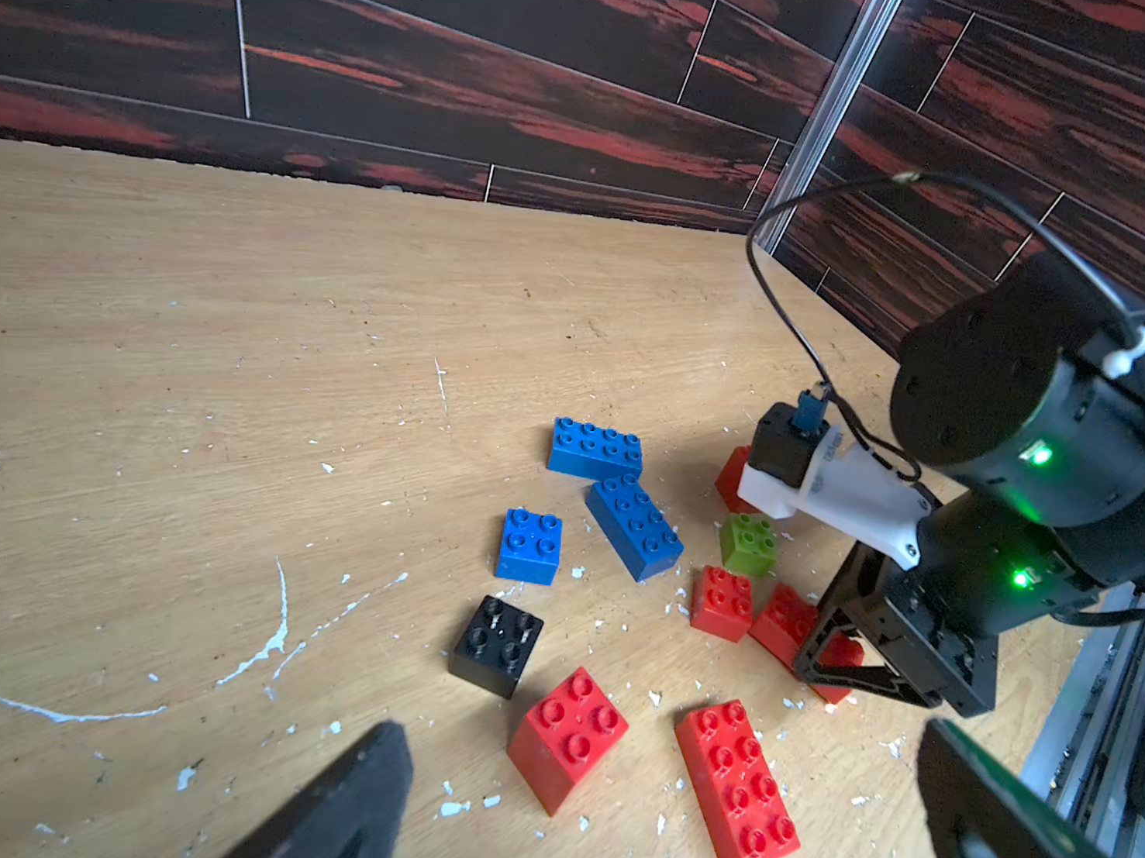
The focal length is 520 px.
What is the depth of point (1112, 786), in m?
0.353
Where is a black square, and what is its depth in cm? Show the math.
Position in the image: (491, 654)
Edge pixels: (464, 631), (527, 660)
Size in the image = √((527 − 464)² + (660 − 631)²) = 69 px
Real size ≈ 3.1 cm
Distance = focal length × real size ÷ size in the image = 520 × 3.1 ÷ 69 = 23.4 cm
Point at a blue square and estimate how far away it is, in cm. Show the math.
Position in the image: (532, 532)
Edge pixels: (501, 541), (559, 551)
Size in the image = √((559 − 501)² + (551 − 541)²) = 59 px
Real size ≈ 3.2 cm
Distance = focal length × real size ÷ size in the image = 520 × 3.2 ÷ 59 = 28.2 cm
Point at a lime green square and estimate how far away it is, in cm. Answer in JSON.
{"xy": [750, 545], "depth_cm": 34.2}
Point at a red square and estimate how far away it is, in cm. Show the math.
Position in the image: (723, 590)
Edge pixels: (712, 633), (735, 575)
Size in the image = √((735 − 712)² + (633 − 575)²) = 62 px
Real size ≈ 3.5 cm
Distance = focal length × real size ÷ size in the image = 520 × 3.5 ÷ 62 = 29.4 cm
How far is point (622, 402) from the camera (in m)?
0.436
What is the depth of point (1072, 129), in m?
0.612
